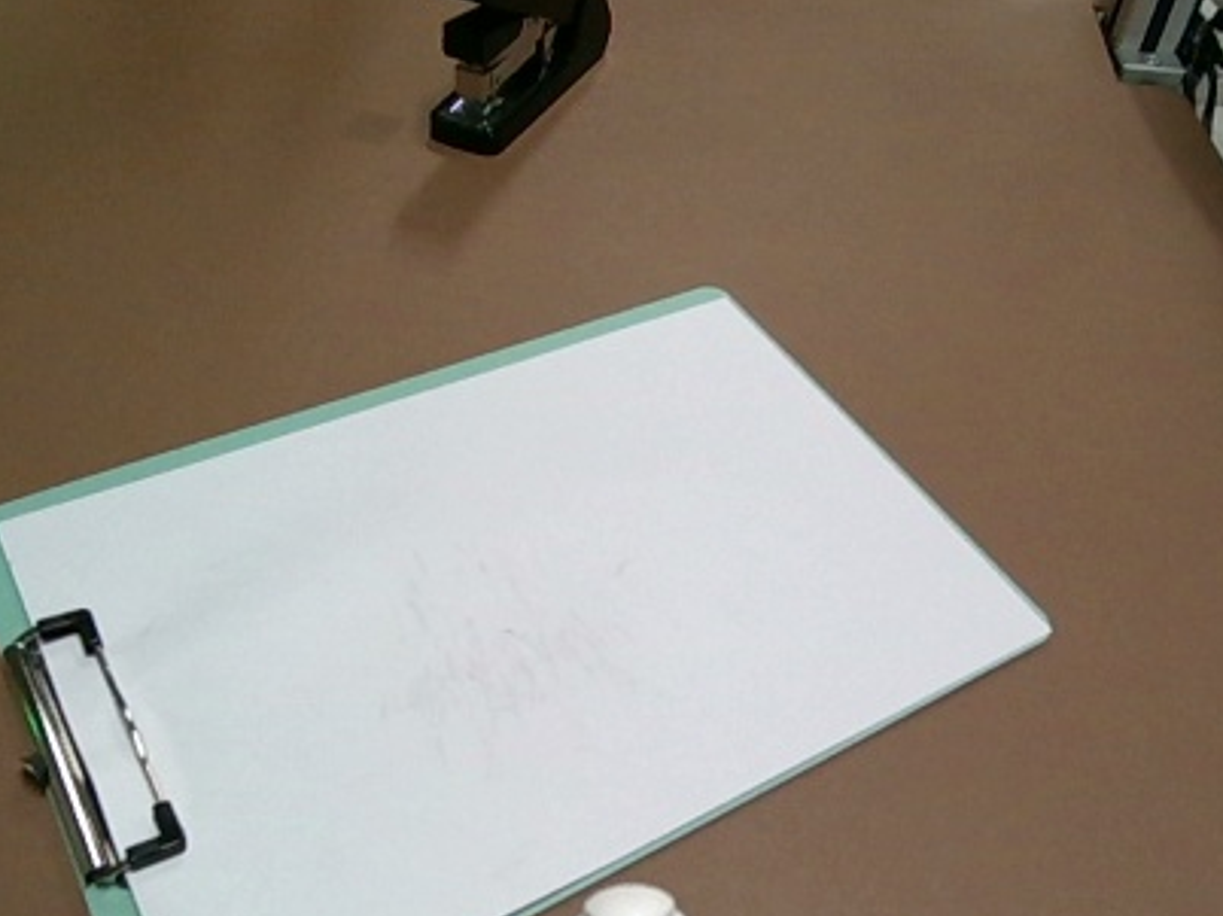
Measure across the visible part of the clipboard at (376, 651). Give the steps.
Physical span: about 31.0 cm
Opposite edges: (58, 819), (839, 408)
Apparent span = sqrt((839 - 58)^2 + (819 - 408)^2) = 883 px
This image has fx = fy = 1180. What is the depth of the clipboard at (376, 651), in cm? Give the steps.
Depth = focal length * physical span / apparent span = 1180 * 31.0 / 883 = 41.4 cm
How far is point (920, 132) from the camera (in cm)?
63.3
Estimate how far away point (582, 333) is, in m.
0.491
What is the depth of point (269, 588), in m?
0.388
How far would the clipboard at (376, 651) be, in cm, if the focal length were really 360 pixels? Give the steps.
Depth = focal length * physical span / apparent span = 360 * 31.0 / 883 = 12.6 cm
